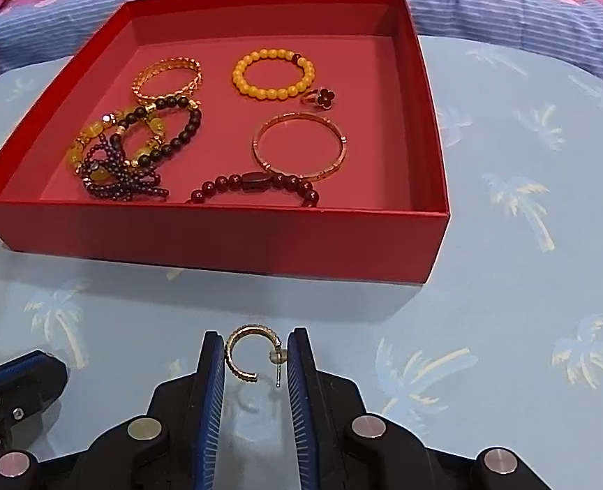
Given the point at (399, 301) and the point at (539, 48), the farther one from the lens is the point at (539, 48).
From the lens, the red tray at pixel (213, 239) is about 184mm away.
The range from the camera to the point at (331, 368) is 177mm.
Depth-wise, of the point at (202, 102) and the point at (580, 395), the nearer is the point at (580, 395).
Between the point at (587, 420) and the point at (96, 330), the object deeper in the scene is the point at (96, 330).
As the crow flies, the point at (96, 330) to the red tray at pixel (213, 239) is 76mm.
